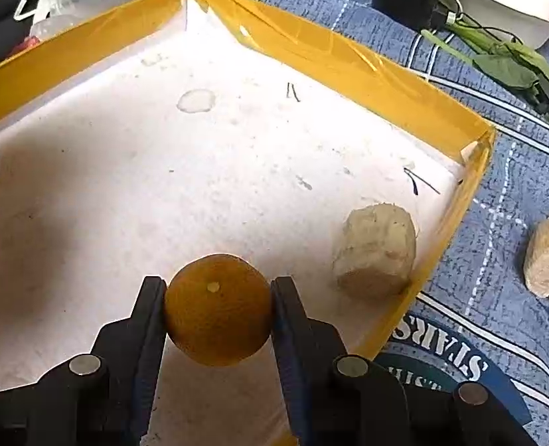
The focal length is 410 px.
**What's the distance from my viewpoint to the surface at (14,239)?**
Depth: 16.6 cm.

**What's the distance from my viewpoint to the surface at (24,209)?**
Depth: 17.6 cm.

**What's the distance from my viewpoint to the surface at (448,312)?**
Depth: 17.0 cm.

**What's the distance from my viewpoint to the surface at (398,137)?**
Depth: 22.4 cm.

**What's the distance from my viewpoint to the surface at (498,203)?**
Depth: 20.3 cm.

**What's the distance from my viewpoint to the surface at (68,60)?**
Depth: 21.4 cm.

